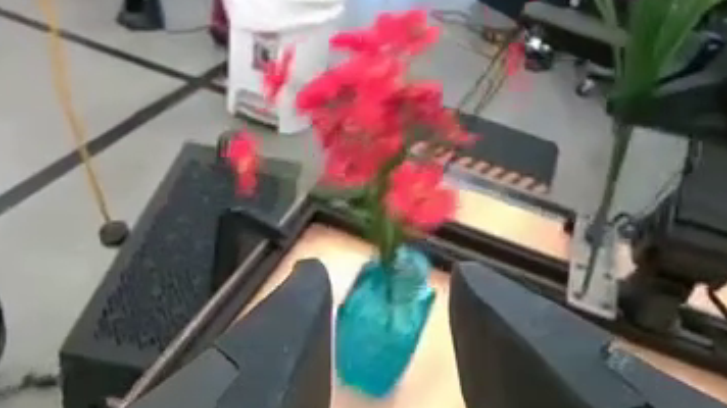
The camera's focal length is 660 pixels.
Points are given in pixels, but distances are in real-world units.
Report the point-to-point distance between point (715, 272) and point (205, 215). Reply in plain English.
In the real scene, point (715, 272) and point (205, 215) are separated by 81.8 cm, point to point.
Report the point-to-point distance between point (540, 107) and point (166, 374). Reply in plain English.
In the real scene, point (540, 107) and point (166, 374) are separated by 303.0 cm, point to point.
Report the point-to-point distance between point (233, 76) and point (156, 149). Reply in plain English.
In the real scene, point (233, 76) and point (156, 149) are separated by 43.8 cm, point to point.
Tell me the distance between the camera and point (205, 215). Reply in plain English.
Looking through the camera, point (205, 215) is about 117.2 cm away.
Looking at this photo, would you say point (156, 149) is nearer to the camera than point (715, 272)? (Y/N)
N
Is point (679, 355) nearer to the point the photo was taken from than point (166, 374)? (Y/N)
N
